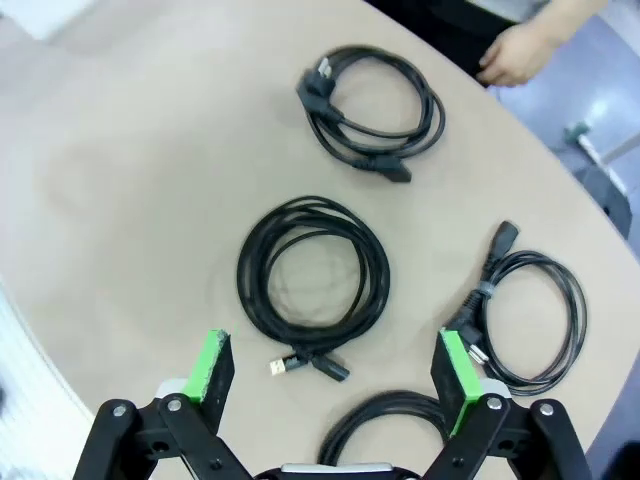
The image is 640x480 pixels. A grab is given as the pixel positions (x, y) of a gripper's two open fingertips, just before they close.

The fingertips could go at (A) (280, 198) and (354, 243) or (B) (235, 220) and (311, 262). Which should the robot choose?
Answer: B

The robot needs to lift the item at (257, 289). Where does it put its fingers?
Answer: [[347, 291], [386, 313]]

